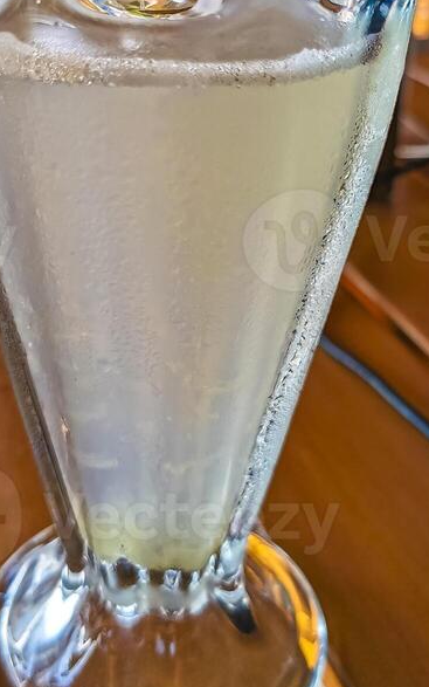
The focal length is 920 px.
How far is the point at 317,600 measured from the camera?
0.24m

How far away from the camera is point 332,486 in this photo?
0.90 ft

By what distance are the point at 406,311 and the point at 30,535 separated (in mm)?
176

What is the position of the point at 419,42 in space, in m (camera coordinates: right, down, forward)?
(0.17, -0.24, 0.73)

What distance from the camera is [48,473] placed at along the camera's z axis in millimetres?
220

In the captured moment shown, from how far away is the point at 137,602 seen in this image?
24 centimetres

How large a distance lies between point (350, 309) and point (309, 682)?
179 mm

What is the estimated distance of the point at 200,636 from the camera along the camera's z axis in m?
0.24

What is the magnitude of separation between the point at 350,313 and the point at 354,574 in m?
0.14

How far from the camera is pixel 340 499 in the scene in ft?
0.88

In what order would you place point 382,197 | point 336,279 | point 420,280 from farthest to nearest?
point 382,197
point 420,280
point 336,279

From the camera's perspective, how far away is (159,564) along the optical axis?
9.1 inches

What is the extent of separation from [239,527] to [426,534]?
0.06 metres

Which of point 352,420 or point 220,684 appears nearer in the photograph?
point 220,684

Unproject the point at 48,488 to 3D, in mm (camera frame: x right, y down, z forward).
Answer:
(-40, 35, 223)

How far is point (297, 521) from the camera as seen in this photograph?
0.26 metres

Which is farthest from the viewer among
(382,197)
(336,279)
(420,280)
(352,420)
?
(382,197)

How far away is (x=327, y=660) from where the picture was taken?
22cm

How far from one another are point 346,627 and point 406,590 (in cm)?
2

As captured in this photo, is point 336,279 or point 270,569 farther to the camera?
point 270,569

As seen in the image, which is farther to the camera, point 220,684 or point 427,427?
point 427,427

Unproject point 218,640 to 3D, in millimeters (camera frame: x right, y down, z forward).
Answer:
(1, 75, 242)

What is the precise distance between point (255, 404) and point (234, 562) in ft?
0.19
